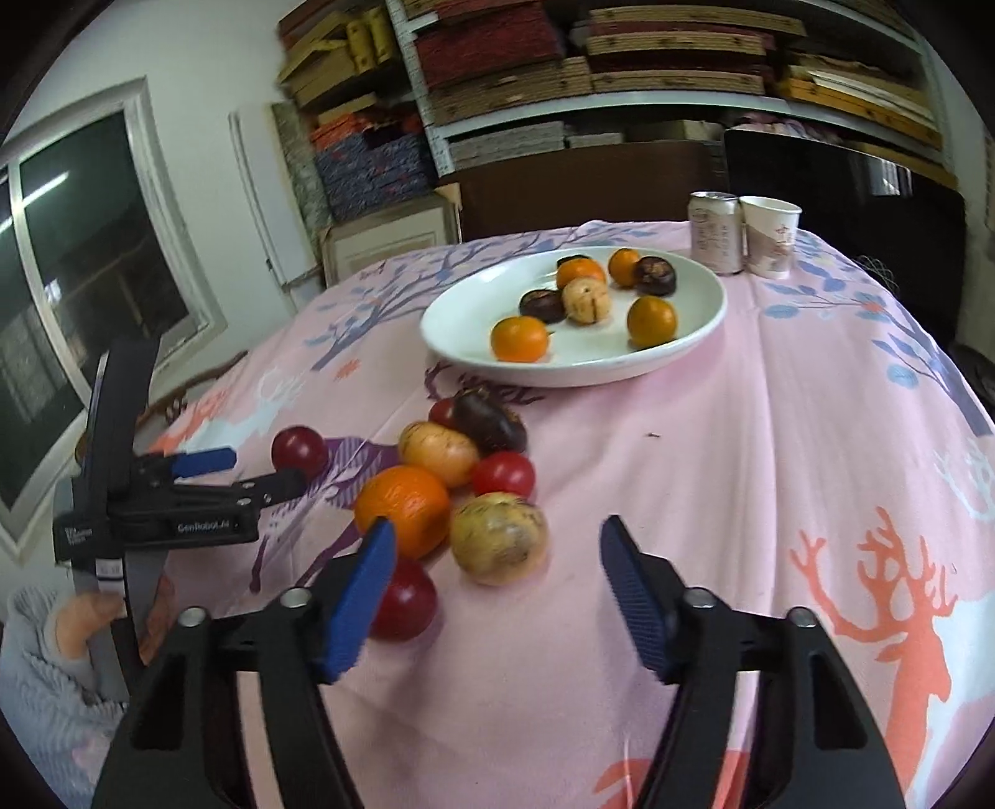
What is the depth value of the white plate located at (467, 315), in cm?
35.6
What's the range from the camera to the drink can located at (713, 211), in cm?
31.5
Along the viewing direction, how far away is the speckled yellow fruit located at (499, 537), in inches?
5.5
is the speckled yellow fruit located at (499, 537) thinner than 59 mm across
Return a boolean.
true
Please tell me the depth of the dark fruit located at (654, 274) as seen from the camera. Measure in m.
0.309
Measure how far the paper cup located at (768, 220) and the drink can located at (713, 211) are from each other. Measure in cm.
6.3
